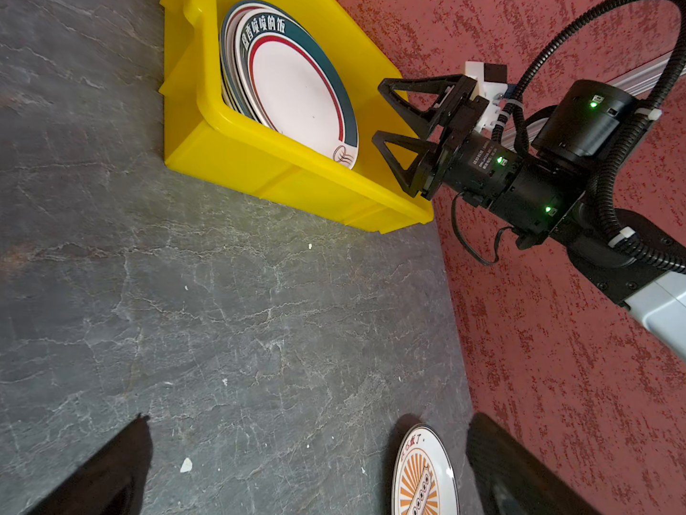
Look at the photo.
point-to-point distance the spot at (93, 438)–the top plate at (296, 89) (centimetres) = 36.2
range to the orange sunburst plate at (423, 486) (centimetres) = 45.1
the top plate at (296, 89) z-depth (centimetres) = 37.6
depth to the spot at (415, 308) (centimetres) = 58.4
